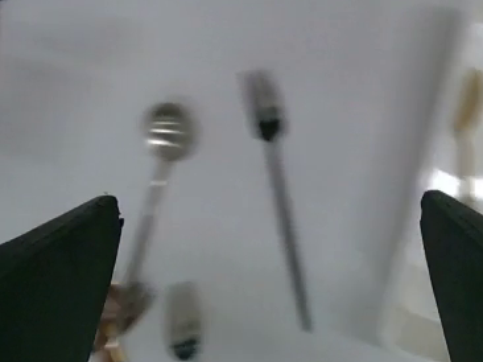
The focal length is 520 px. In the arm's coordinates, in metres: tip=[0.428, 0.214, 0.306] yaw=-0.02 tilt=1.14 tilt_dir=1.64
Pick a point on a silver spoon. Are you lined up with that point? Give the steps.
Silver spoon: at (168, 135)
Going straight down, the gripper lands at: (352, 247)
Gap right in the image ≈ -0.151 m
Gap up in the image ≈ 0.095 m
Image right, in the arm's axes = (cos(yaw), sin(yaw)) = (cos(-0.02), sin(-0.02)) = (1.000, -0.020)
Image up, in the arm's axes = (-sin(yaw), cos(yaw)) = (0.020, 1.000)
Move = gap right × image right + gap up × image up = -0.151 × (1.000, -0.020) + 0.095 × (0.020, 1.000) = (-0.149, 0.098) m
Target = tip + move = (0.428, 0.214) + (-0.149, 0.098) = (0.279, 0.312) m
Distance to move = √((-0.149)² + 0.098²) = 0.178 m
Lined up (within 0.02 m)? 0.178 ≥ 0.02, so no
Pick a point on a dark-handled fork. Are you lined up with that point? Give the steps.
Dark-handled fork: at (265, 114)
Going straight down, the gripper lands at: (352, 247)
Gap right in the image ≈ -0.068 m
Gap up in the image ≈ 0.112 m
Image right, in the arm's axes = (cos(yaw), sin(yaw)) = (cos(-0.02), sin(-0.02)) = (1.000, -0.020)
Image up, in the arm's axes = (-sin(yaw), cos(yaw)) = (0.020, 1.000)
Move = gap right × image right + gap up × image up = -0.068 × (1.000, -0.020) + 0.112 × (0.020, 1.000) = (-0.066, 0.113) m
Target = tip + move = (0.428, 0.214) + (-0.066, 0.113) = (0.362, 0.327) m
Distance to move = √((-0.066)² + 0.113²) = 0.131 m
Lined up (within 0.02 m)? 0.131 ≥ 0.02, so no
